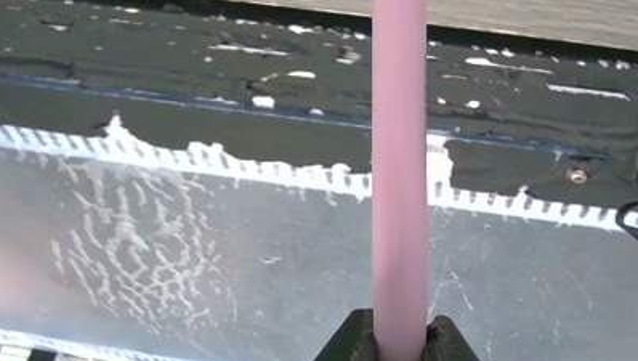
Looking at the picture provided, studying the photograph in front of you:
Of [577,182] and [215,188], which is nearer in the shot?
[577,182]

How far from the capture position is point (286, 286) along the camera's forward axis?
1.823 ft

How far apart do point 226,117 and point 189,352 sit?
0.386m

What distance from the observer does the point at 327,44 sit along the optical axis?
34.4 cm

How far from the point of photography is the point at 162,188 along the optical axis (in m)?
0.479

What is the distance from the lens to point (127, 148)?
451 mm

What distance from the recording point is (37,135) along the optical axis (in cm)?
46.5

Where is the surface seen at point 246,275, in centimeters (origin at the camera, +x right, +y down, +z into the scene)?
(-5.6, 7.5, 55.4)

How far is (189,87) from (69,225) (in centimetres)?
21.4

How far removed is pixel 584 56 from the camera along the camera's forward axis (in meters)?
0.313

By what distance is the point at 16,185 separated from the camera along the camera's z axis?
524 millimetres

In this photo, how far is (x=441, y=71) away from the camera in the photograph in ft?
1.112

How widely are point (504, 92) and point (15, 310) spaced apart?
1.920 ft

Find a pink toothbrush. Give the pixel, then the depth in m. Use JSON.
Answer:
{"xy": [401, 133], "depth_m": 0.112}

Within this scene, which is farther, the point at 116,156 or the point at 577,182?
the point at 116,156

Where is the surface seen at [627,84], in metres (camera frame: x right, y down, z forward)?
(0.146, -0.046, 0.316)

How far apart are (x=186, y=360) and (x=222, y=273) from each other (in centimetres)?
22.3

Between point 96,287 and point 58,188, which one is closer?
point 58,188
